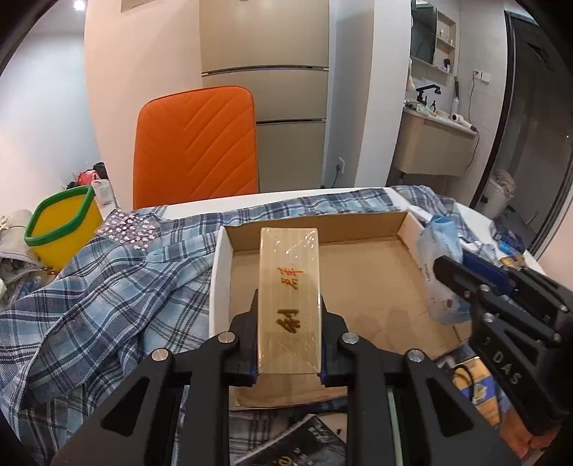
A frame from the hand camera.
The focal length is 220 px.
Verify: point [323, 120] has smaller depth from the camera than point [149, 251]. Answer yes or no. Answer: no
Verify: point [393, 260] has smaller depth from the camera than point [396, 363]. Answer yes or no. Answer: no
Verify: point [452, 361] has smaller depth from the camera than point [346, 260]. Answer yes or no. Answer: yes
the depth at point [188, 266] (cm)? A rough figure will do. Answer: 24
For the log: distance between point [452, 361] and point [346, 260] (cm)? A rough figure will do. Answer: 17
